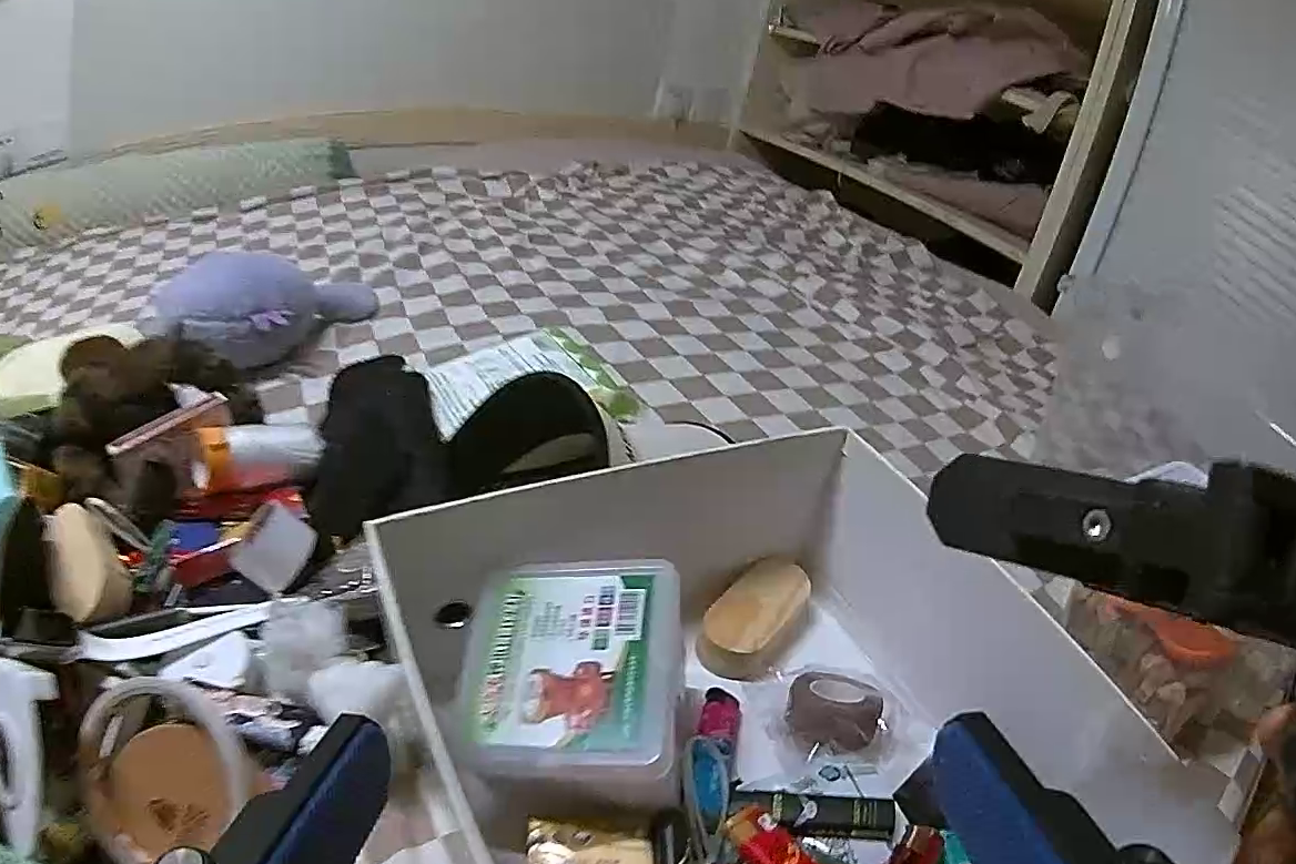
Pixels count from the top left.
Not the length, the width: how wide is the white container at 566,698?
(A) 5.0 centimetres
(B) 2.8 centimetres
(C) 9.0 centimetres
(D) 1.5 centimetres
C
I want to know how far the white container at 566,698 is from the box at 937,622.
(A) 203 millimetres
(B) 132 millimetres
A
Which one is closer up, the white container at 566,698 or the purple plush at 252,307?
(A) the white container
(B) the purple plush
A
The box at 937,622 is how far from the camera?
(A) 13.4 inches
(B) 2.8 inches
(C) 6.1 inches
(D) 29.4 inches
A
